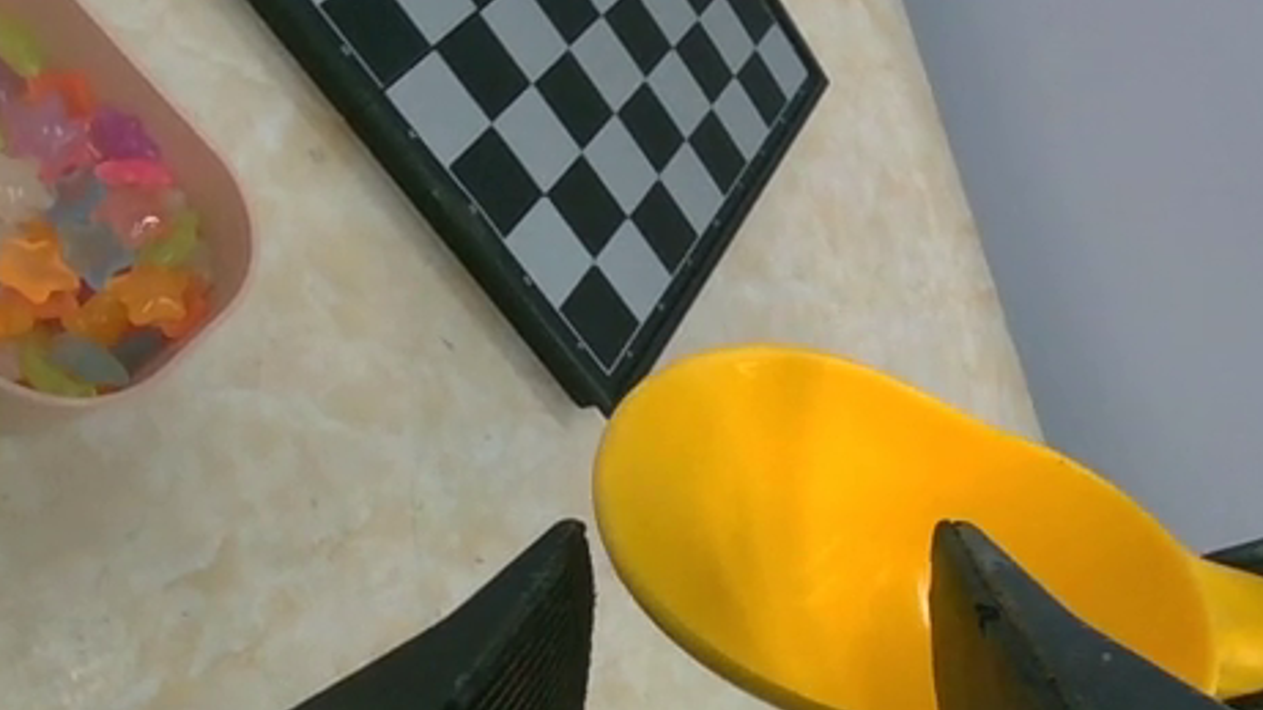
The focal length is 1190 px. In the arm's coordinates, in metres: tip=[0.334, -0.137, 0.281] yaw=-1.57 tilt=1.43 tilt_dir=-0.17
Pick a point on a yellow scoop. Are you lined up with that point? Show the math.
Yellow scoop: at (787, 467)
Going straight down, the gripper lands at: (748, 555)
Gap right in the picture ≈ 0.008 m
Gap up in the picture ≈ 0.015 m
Picture right, in the arm's axes = (cos(yaw), sin(yaw)) = (cos(-1.57), sin(-1.57)) = (0.001, -1.000)
Picture up, in the arm's axes = (-sin(yaw), cos(yaw)) = (1.000, 0.001)
Move = gap right × picture right + gap up × picture up = 0.008 × (0.001, -1.000) + 0.015 × (1.000, 0.001) = (0.015, -0.008) m
Goal = tip + move = (0.334, -0.137) + (0.015, -0.008) = (0.349, -0.145) m
Length of the move = √(0.015² + (-0.008)²) = 0.017 m
Lined up (within 0.02 m)? 0.017 < 0.02, so yes
